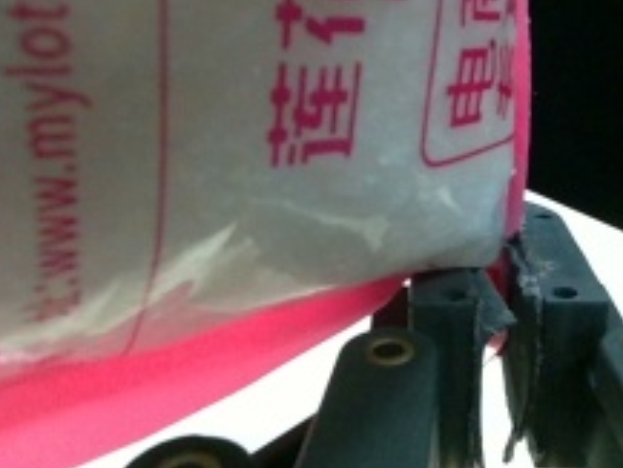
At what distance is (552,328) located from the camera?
0.238 feet

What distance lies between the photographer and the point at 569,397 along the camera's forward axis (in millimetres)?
76

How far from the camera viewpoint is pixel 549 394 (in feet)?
0.251

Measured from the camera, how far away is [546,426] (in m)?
0.079

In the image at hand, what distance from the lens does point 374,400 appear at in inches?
2.51

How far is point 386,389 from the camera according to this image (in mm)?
65

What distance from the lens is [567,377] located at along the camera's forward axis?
0.075 m
